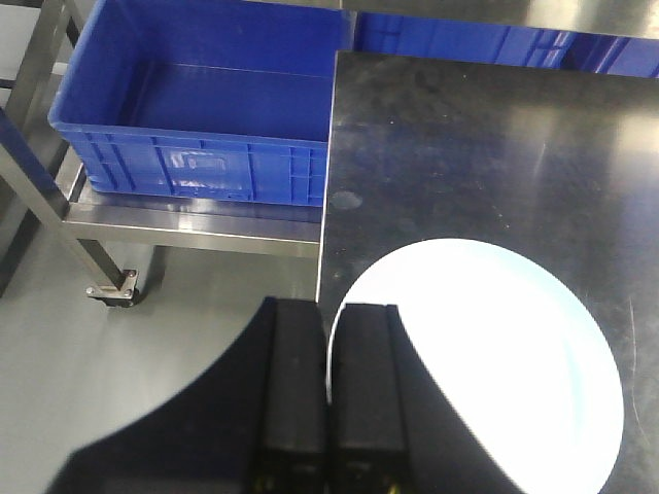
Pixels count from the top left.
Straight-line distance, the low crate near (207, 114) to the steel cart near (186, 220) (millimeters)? approx. 234mm
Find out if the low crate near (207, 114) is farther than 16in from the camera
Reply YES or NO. YES
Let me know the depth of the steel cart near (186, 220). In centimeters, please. approx. 83.1cm
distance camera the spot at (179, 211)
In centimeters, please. approx. 83.9cm
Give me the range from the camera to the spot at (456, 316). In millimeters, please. approx. 347mm
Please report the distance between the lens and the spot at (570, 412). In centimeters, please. approx. 31.8cm
